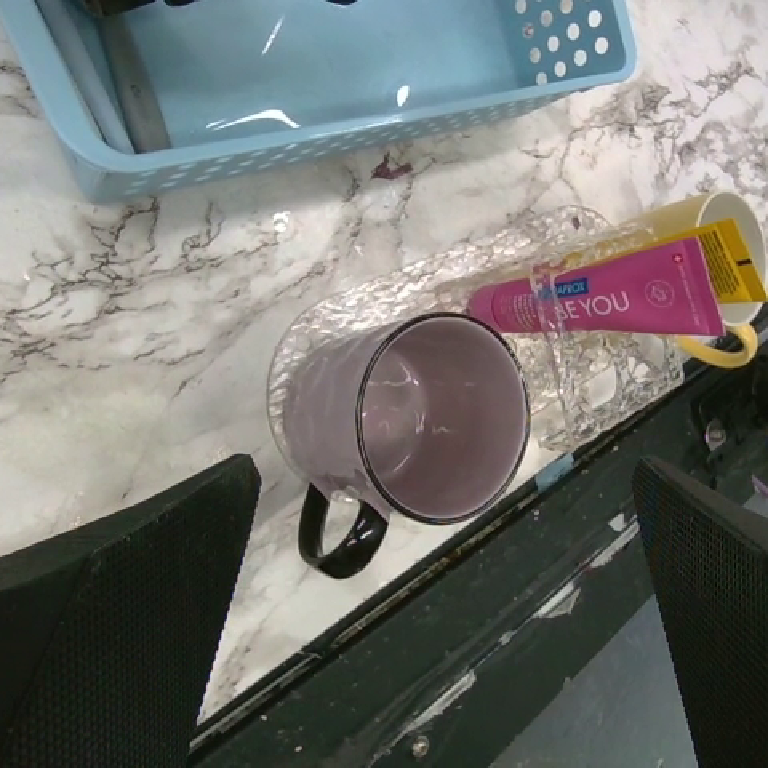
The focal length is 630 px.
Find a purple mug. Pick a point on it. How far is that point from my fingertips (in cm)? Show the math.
Where the fingertips would meet: pixel (444, 471), depth ~ 14.9 cm
Purple mug: pixel (405, 415), depth ~ 34.0 cm
Forward = object depth - fingertip depth = 34.0 - 14.9 = 19.1 cm
Right of the fingertips ~ -2.9 cm
Down from the fingertips ~ -0.6 cm
Total distance = sqrt(forward**2 + right**2 + down**2) = sqrt(19.1**2 + (-2.9)**2 + (-0.6)**2) = 19.3 cm
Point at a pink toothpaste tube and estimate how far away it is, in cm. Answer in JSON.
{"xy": [656, 288], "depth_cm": 27.8}
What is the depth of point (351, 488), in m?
0.260
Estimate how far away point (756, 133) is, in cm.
59.2
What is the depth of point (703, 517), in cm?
10.6
